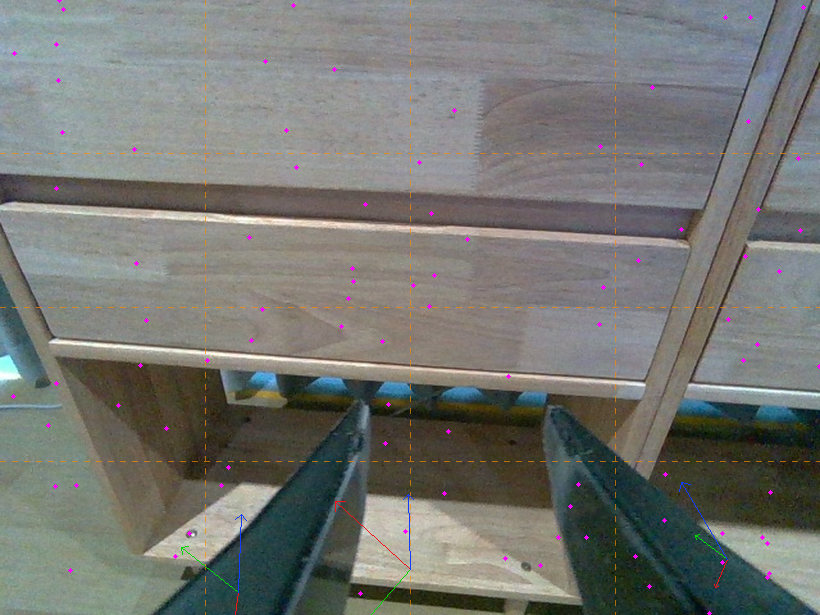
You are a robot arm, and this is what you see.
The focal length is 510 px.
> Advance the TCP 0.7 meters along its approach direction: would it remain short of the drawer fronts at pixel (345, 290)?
nope
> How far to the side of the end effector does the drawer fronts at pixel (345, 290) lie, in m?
0.061 meters to the left
